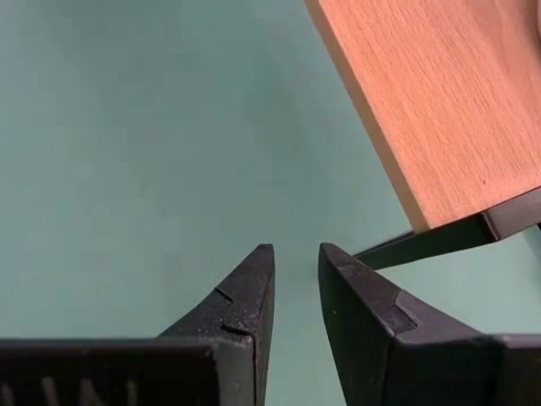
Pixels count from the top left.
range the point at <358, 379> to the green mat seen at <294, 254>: 22.4 cm
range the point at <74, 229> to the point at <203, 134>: 12.6 cm
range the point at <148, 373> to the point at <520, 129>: 20.1 cm
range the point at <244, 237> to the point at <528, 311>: 26.0 cm
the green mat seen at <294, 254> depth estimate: 30.0 cm
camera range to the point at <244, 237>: 29.7 cm
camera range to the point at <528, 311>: 32.0 cm
